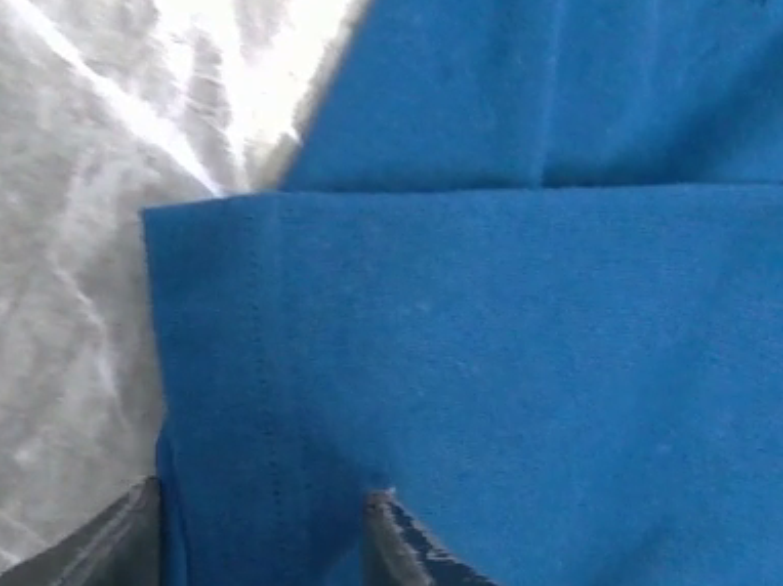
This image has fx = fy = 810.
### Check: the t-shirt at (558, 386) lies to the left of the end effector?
no

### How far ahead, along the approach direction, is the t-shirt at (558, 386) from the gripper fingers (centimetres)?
3.1

